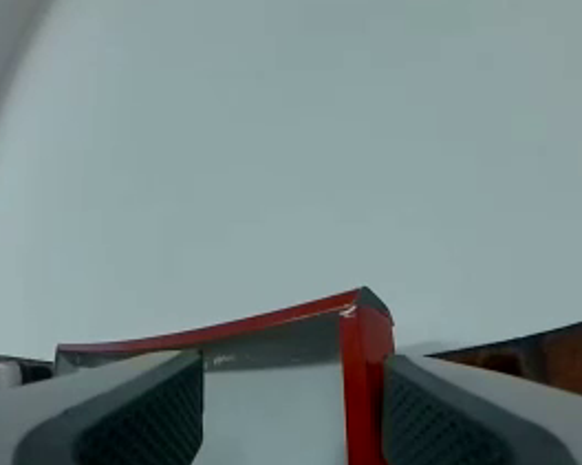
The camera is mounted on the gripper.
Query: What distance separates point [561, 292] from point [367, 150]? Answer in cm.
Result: 11.0 cm
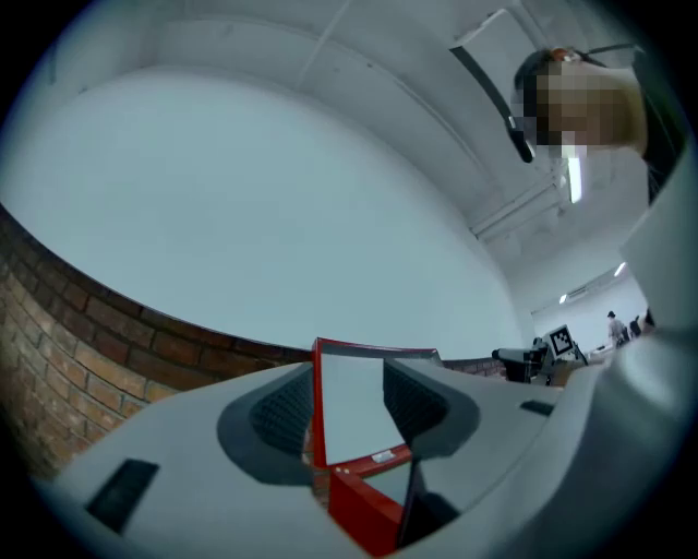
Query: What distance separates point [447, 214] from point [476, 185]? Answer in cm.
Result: 82.1 cm
